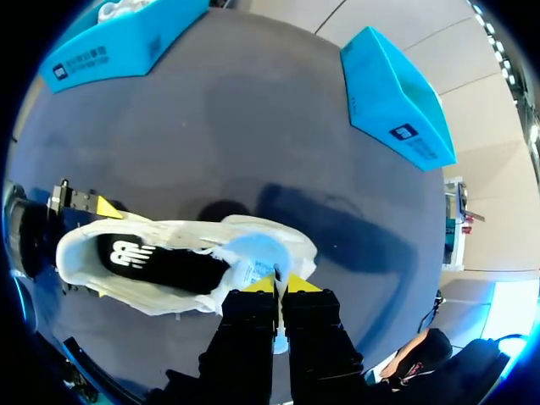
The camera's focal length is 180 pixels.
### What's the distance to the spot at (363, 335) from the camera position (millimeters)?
It's 285 mm away.

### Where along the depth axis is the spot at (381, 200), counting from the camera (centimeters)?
It's roughly 32.7 cm from the lens.

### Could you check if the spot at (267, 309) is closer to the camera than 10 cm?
Yes.

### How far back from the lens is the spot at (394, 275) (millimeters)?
It's roughly 329 mm from the lens.

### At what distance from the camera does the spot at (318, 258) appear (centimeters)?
It's about 26.4 cm away.

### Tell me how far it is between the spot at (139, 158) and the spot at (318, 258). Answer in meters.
roughly 0.305 m

